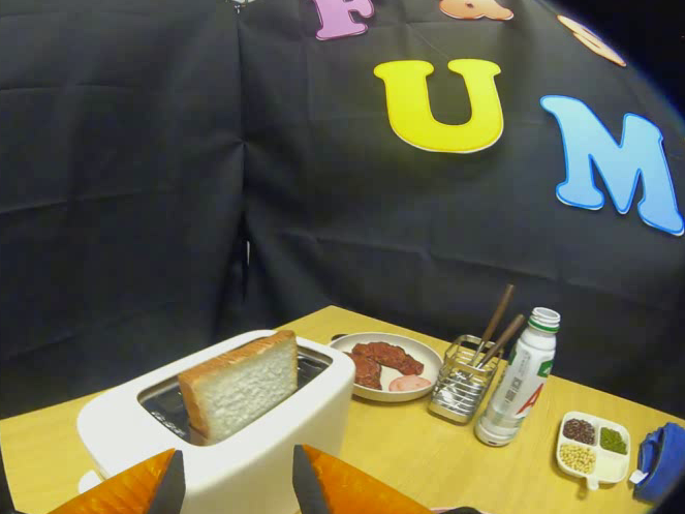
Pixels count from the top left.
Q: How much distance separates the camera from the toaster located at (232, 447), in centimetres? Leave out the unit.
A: 14.9
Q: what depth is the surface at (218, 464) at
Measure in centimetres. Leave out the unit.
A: 13.5
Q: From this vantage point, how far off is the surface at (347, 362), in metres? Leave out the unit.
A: 0.269
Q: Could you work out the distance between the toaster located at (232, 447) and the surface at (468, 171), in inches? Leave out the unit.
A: 31.0
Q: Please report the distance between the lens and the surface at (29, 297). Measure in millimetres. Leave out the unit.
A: 533
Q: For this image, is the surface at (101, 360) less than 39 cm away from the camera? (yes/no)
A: no
